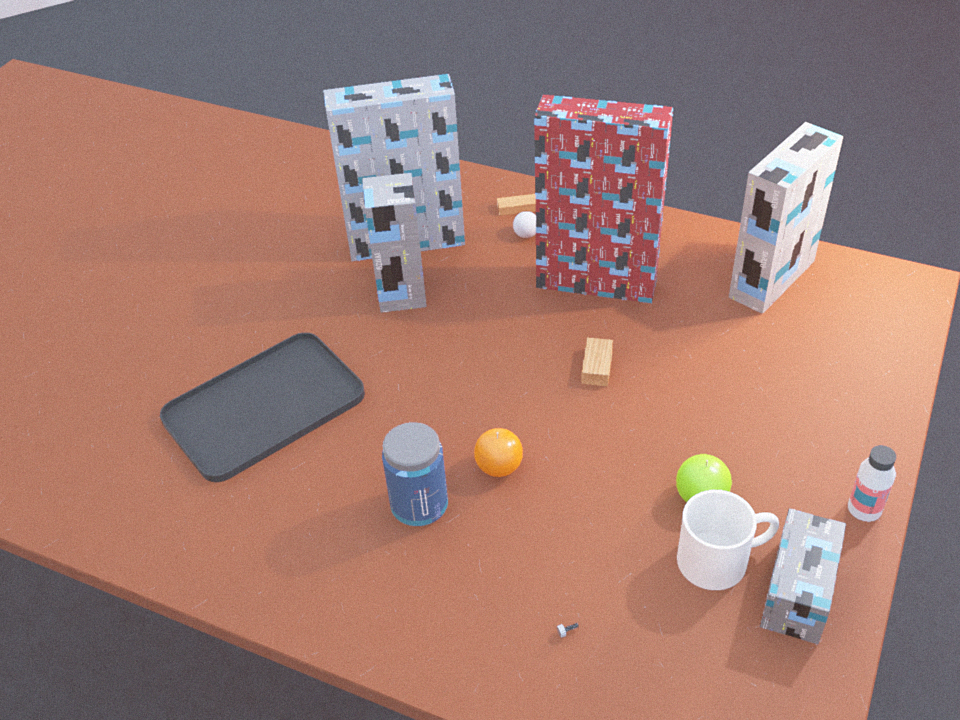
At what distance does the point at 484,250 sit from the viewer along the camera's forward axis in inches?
69.29

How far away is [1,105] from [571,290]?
1.25 m

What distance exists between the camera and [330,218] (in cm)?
183.8

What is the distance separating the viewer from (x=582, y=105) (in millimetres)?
1478

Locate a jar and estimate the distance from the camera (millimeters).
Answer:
(415, 474), 1302 millimeters

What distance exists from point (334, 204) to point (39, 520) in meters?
0.73

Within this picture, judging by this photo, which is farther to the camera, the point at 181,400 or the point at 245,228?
the point at 245,228

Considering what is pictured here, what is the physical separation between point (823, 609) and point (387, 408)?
2.113 feet

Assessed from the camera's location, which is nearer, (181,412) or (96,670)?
(181,412)

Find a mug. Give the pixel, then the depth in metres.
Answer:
(719, 528), 1.339 metres

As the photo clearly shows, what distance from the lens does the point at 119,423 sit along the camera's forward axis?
1528mm

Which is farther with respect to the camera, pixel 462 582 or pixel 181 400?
pixel 181 400

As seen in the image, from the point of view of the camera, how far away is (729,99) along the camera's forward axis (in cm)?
356.1

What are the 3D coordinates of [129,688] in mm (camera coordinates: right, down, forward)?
(-703, 659, 2164)

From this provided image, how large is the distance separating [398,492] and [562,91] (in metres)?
2.57

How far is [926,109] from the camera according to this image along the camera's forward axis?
3.47 meters

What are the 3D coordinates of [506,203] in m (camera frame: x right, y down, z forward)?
(0.045, -0.263, 1.816)

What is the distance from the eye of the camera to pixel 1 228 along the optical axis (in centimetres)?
185.9

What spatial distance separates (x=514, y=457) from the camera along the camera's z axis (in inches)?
55.03
